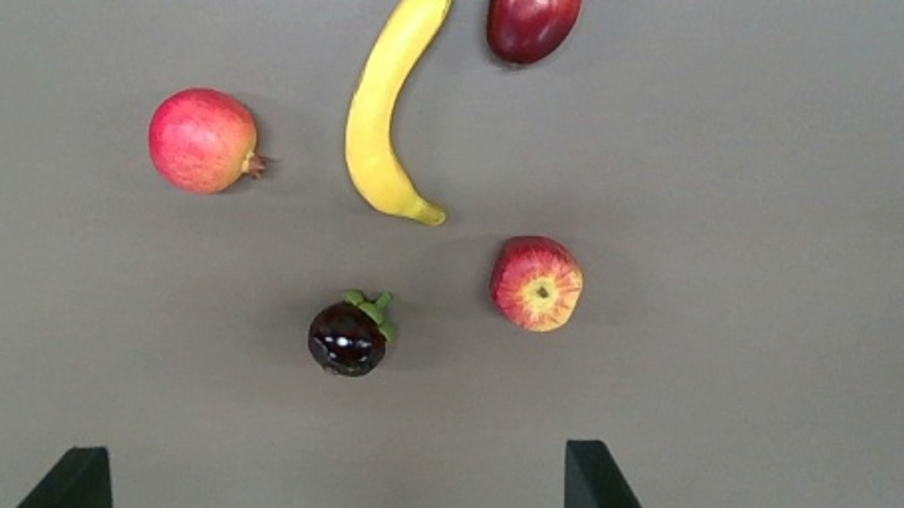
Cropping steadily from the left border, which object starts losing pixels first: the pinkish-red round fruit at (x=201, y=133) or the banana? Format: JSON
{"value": "the pinkish-red round fruit"}
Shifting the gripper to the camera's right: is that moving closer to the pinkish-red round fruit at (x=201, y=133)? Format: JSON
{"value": "no"}
